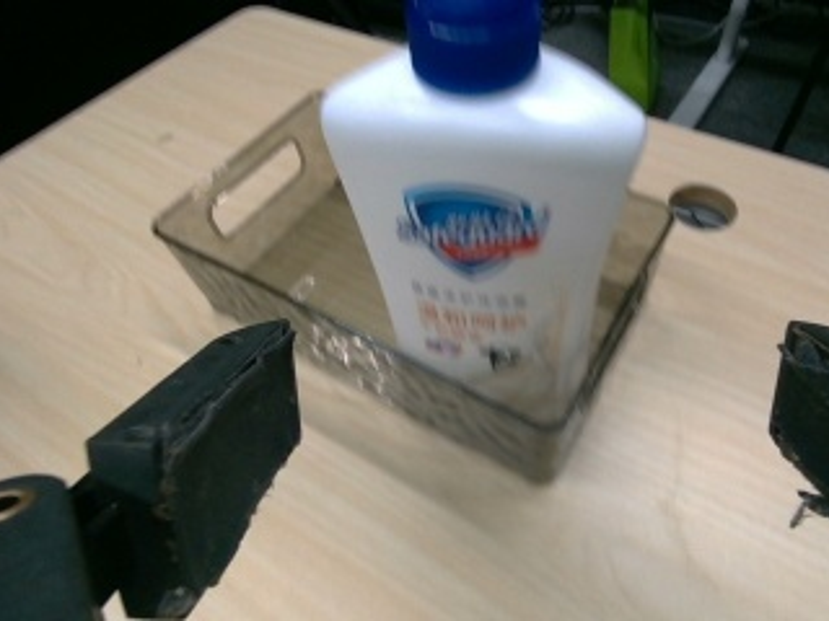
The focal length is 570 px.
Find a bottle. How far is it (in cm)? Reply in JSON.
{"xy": [485, 135], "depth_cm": 16.4}
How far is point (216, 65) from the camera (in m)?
0.571
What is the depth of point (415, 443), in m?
0.319
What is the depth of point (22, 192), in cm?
46.7
